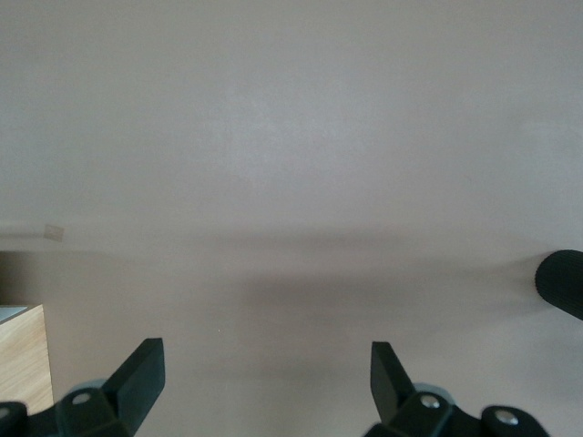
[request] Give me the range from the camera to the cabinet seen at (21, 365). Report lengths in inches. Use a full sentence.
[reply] Seen from the camera, the cabinet seen at (21, 365) lies at a depth of 20.4 in.
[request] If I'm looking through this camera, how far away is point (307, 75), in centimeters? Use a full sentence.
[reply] From the lens, point (307, 75) is about 52.6 cm away.
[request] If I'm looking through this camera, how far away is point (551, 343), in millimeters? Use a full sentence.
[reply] Relative to the camera, point (551, 343) sits at a depth of 583 mm.
